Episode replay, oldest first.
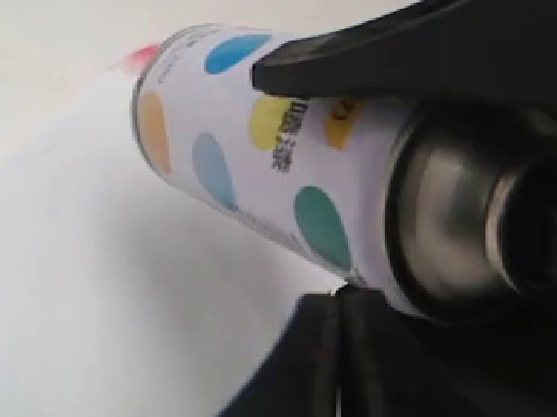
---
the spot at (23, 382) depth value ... 9.3 in
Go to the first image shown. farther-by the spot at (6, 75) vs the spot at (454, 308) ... 6.2 in
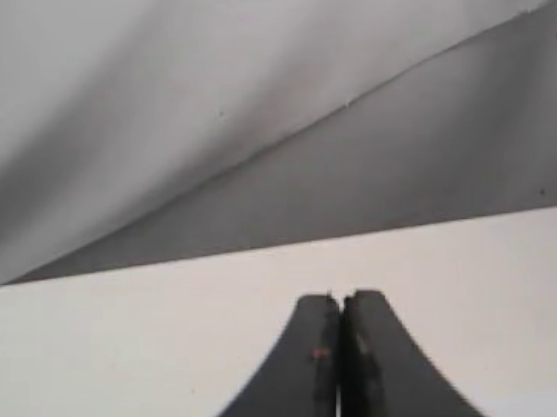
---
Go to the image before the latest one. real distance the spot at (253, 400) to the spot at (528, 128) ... 3.2 in
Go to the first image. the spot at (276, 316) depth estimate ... 10.9 in
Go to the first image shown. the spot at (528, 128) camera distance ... 5.5 in
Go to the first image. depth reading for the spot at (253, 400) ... 3.3 in
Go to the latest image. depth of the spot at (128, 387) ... 22.5 in
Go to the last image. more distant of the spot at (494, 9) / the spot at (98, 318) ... The spot at (494, 9)
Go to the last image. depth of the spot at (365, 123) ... 44.3 in
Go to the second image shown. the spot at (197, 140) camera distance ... 40.6 in
